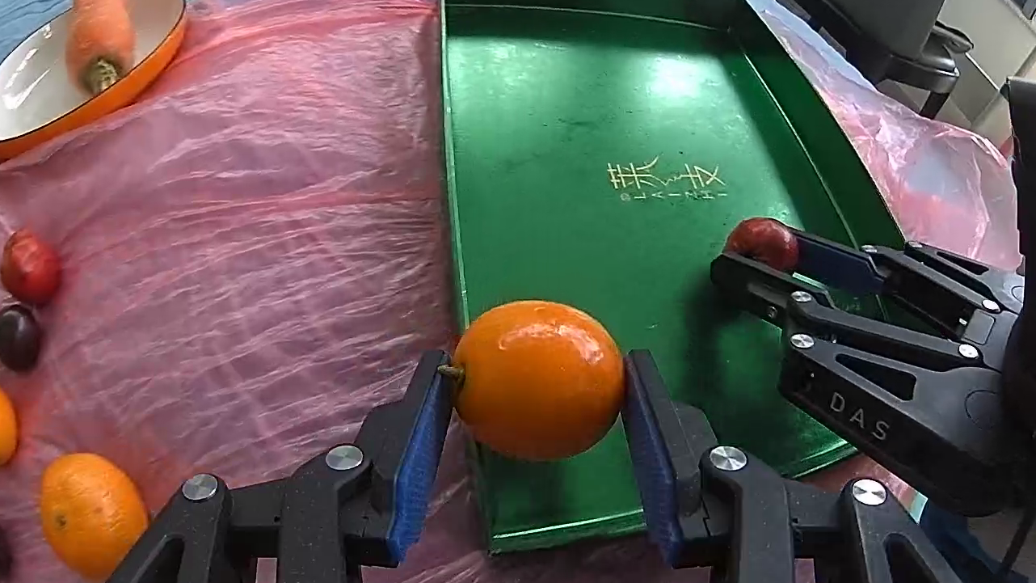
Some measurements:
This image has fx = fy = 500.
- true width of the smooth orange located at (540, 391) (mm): 37
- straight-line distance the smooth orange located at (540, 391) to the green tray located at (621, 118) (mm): 183
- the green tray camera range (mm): 253
